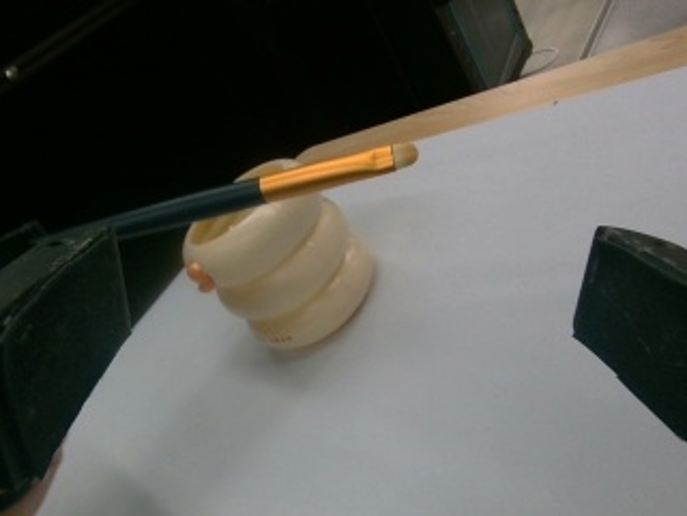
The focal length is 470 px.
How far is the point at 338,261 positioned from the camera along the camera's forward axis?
11.57 inches

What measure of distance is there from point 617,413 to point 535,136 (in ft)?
0.737

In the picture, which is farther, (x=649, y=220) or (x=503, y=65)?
(x=503, y=65)

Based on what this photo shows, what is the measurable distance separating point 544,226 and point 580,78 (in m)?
0.205

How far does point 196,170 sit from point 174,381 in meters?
1.033

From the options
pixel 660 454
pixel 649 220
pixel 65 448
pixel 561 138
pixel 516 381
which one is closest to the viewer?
pixel 660 454

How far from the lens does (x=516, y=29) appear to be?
1911 millimetres

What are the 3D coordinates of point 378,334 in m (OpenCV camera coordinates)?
(0.021, 0.047, 0.287)

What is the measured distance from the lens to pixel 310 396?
0.282m

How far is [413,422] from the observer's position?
0.750ft

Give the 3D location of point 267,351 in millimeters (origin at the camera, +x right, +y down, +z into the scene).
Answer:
(-56, 68, 339)

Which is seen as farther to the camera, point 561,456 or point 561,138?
point 561,138

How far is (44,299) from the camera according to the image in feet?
0.191

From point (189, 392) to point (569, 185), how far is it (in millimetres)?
305

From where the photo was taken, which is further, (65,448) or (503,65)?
(503,65)

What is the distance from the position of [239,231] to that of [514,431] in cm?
17.0

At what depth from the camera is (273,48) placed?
4.657ft

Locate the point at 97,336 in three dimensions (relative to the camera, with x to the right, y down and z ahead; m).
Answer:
(-0.038, 0.012, 0.070)

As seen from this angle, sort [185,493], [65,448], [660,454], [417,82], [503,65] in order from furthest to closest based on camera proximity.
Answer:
[503,65] > [417,82] > [65,448] > [185,493] > [660,454]

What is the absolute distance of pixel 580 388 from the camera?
19.5cm

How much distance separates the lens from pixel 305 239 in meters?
0.279

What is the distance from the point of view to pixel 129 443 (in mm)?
354

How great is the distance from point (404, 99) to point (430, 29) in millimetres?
214
